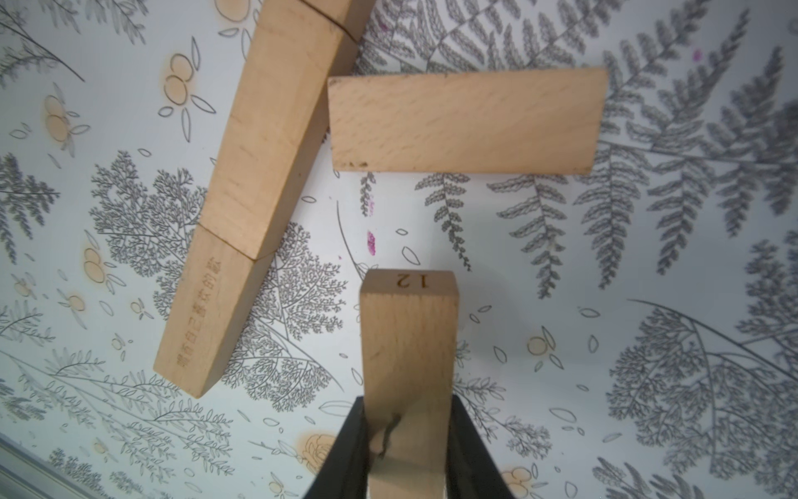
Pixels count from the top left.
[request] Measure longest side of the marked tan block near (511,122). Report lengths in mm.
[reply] 75 mm
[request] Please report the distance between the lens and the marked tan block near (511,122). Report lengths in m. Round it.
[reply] 0.08 m
